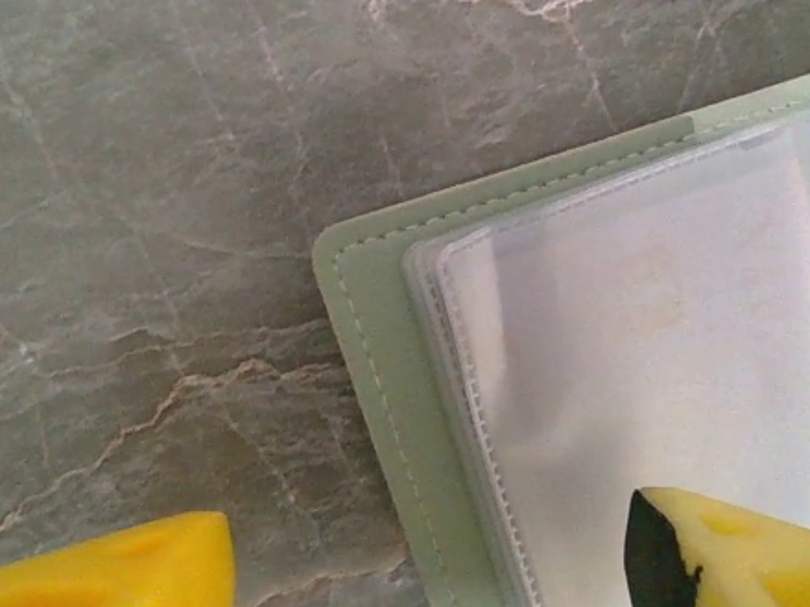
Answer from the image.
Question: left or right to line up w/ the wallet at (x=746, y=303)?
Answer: right

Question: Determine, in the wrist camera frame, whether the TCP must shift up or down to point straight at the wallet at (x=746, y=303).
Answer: up

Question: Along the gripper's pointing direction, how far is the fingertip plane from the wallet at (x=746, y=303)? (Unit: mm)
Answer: approximately 26 mm

